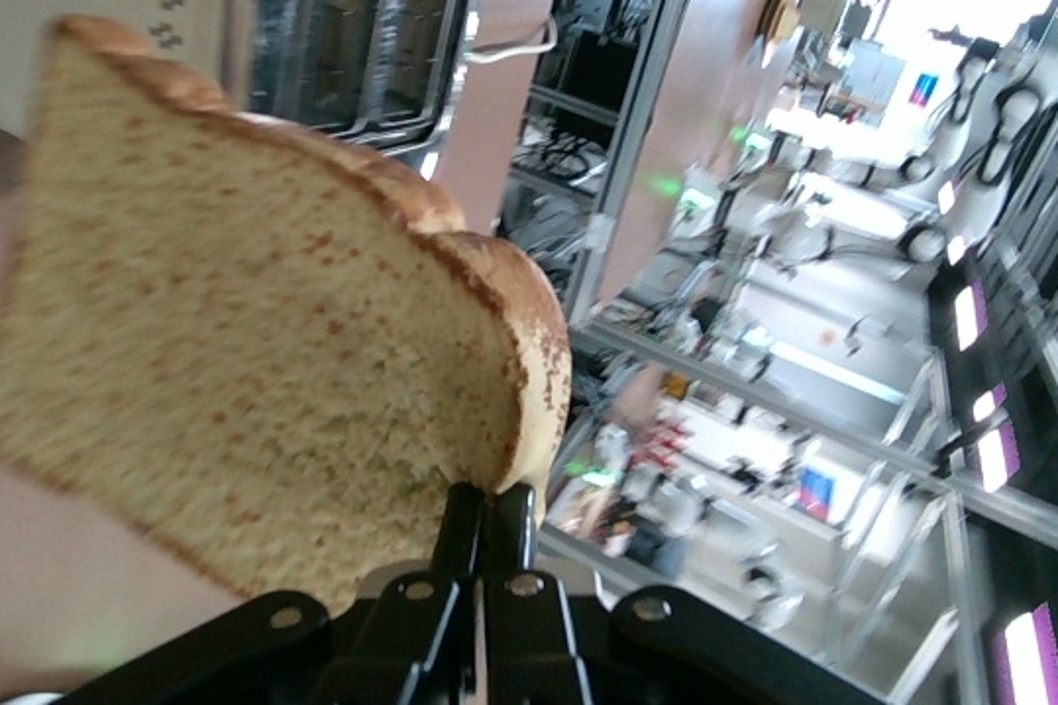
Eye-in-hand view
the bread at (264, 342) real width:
12.9 cm
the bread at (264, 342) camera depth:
16.2 cm
